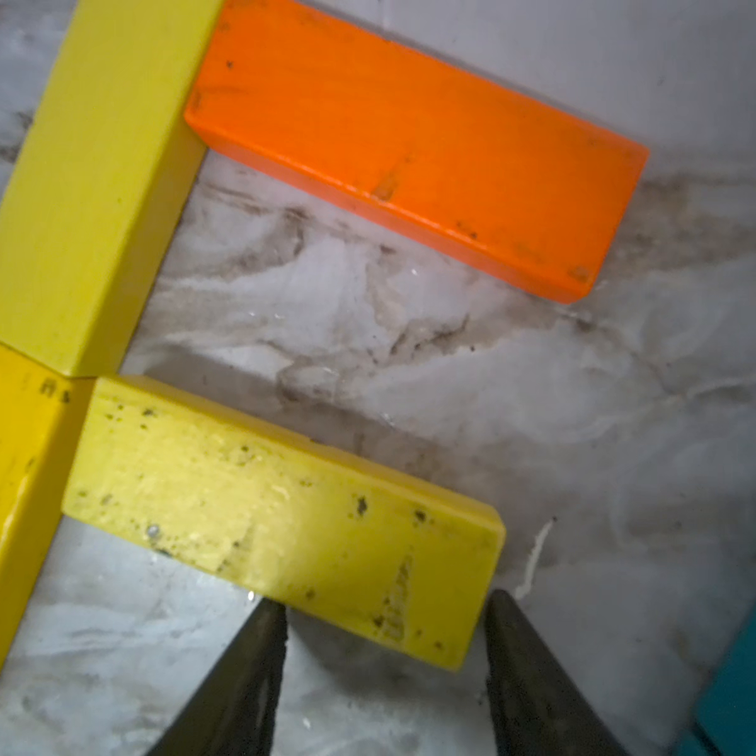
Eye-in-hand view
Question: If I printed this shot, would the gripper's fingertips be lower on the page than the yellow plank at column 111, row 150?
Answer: Yes.

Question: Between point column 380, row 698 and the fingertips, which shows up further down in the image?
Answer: Point column 380, row 698 is further down in the image.

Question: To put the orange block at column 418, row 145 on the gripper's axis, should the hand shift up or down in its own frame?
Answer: You'd move up.

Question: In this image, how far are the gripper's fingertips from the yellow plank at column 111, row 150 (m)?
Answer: approx 0.111 metres

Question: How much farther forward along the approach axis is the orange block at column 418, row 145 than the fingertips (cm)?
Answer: 3.2 centimetres more.

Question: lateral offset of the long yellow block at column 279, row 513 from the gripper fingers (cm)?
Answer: Maybe 2.2 centimetres left.

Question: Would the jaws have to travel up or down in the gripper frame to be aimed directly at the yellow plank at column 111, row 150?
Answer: It's up.

